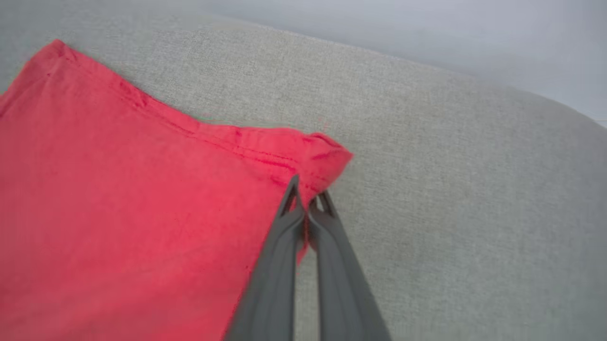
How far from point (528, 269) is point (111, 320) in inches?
13.38

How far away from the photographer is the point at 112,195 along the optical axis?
18.5 cm

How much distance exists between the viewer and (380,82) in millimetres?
230

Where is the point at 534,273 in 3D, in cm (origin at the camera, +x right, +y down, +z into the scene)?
(20.5, 9.4, 19.2)

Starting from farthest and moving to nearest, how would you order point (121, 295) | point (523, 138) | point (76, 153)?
point (523, 138), point (76, 153), point (121, 295)

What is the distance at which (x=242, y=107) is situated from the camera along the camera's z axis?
0.211m

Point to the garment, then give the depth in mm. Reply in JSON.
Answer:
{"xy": [142, 198], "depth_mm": 186}

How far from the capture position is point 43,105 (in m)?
0.201

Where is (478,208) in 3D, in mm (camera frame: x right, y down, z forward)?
(156, 36, 201)

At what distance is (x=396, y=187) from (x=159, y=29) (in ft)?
0.928

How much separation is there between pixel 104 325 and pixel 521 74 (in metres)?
0.609

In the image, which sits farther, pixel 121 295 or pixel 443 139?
pixel 443 139

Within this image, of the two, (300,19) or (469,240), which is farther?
(300,19)

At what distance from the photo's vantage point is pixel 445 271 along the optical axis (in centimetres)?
18.6

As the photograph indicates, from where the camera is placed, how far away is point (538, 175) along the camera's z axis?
0.216 metres

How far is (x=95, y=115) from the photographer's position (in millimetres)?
202

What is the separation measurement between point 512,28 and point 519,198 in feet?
0.818

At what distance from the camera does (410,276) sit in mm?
183
